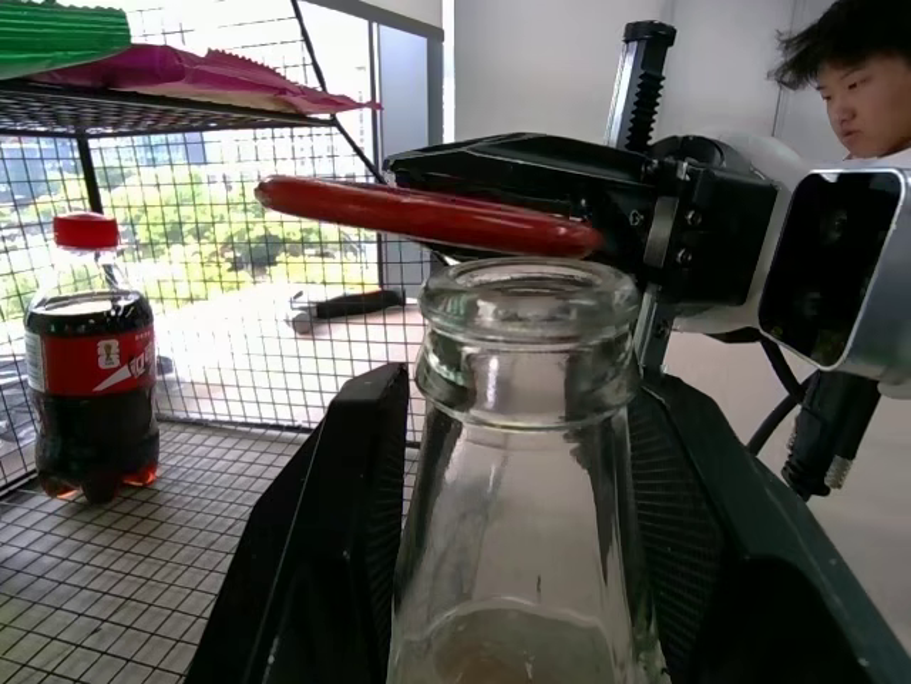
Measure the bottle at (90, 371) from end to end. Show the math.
True size ≈ 15.6 cm
Opposite edges: (83, 214), (97, 502)
Apparent size = √((97 - 83)² + (502 - 214)²) = 288 px
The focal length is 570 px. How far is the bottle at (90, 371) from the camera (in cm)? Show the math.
Distance from the camera = focal length · true size / apparent size = 570 · 15.6 / 288 = 30.9 cm
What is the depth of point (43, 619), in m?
0.23
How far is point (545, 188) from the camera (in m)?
0.13
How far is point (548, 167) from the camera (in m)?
0.13
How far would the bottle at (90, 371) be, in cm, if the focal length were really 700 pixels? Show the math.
Distance from the camera = focal length · true size / apparent size = 700 · 15.6 / 288 = 37.9 cm
